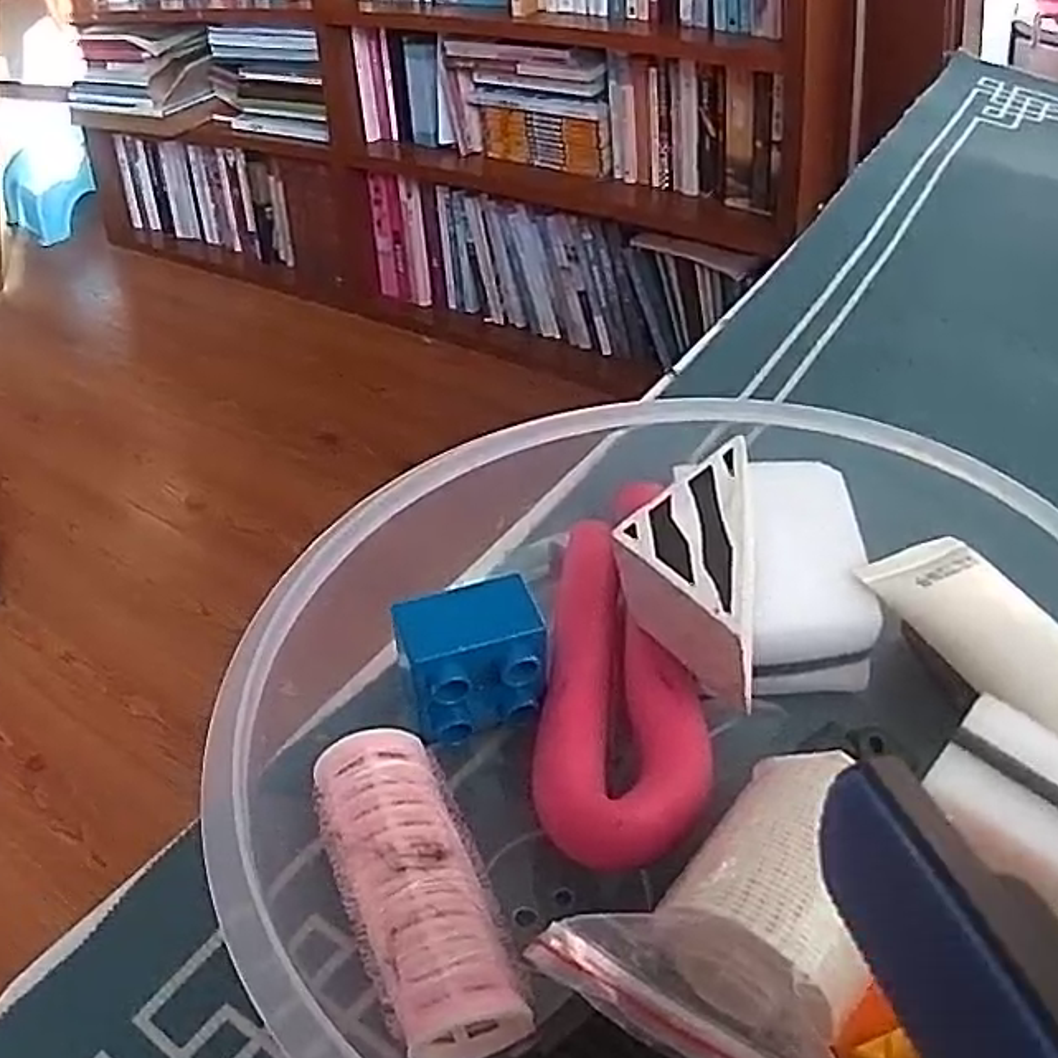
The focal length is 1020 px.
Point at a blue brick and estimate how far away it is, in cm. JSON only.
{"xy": [466, 657], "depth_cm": 21.7}
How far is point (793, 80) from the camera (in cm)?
111.3
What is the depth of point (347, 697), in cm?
23.6
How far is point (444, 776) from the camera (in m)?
0.22
